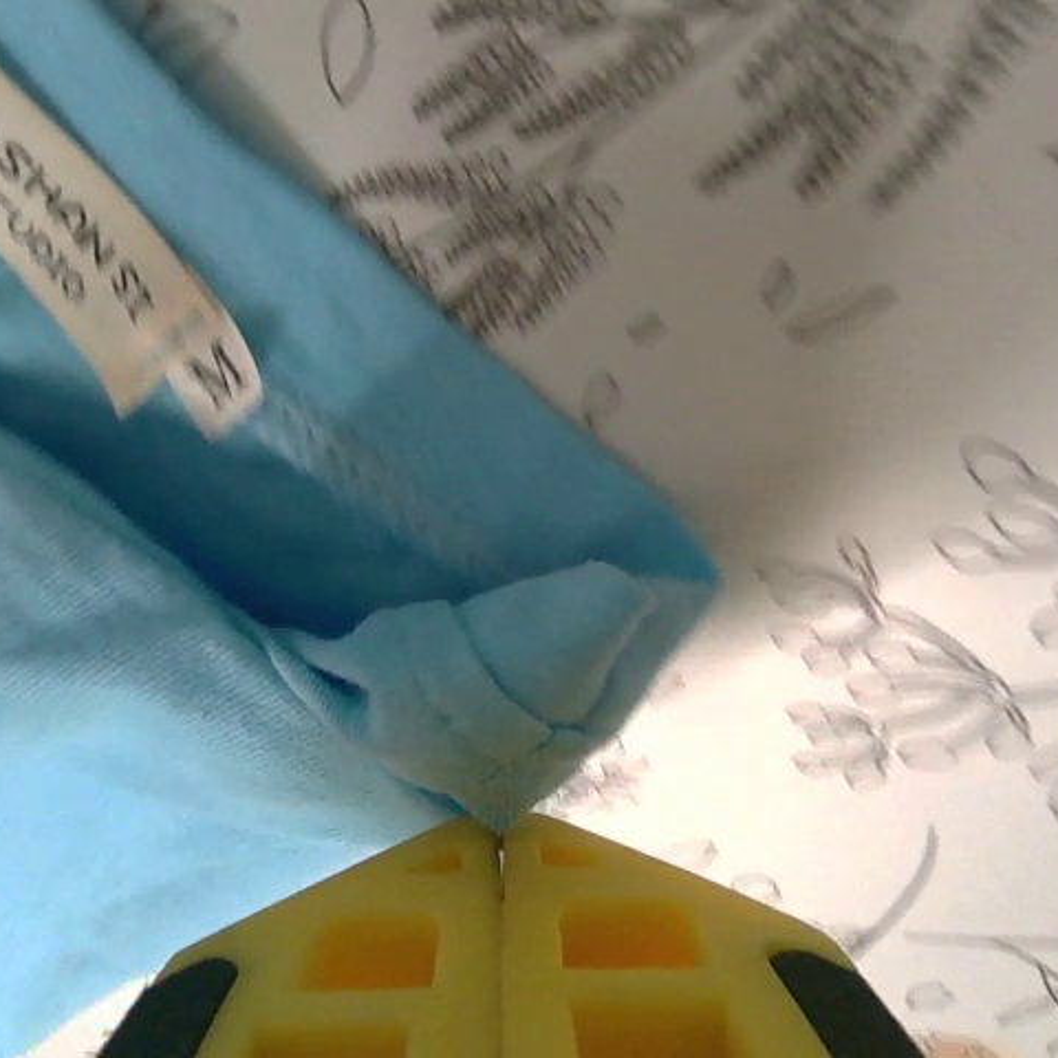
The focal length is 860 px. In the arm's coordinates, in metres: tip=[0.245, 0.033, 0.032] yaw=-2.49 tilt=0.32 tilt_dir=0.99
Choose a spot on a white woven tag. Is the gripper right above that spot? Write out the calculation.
White woven tag: pixel (42, 210)
Spot straight below the gripper: (516, 809)
Gap right in the image ~ -0.055 m
Gap up in the image ~ 0.062 m
Image right, in the arm's axes = (cos(yaw), sin(yaw)) = (cos(-2.49), sin(-2.49)) = (-0.795, -0.606)
Image up, in the arm's axes = (-sin(yaw), cos(yaw)) = (0.606, -0.795)
Move = gap right * image right + gap up * image up = -0.055 * (-0.795, -0.606) + 0.062 * (0.606, -0.795) = (0.081, -0.016) m
New position = tip + move = (0.245, 0.033) + (0.081, -0.016) = (0.326, 0.017) m
Length of the move = sqrt(0.081**2 + (-0.016)**2) = 0.083 m
Lined up (within 0.02 m)? 0.083 >= 0.02, so no
